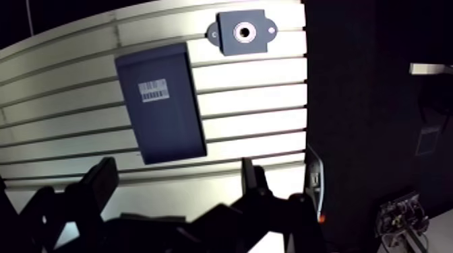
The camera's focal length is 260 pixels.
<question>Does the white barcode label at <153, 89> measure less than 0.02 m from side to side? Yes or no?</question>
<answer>no</answer>
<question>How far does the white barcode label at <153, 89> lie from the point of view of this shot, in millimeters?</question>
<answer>442</answer>
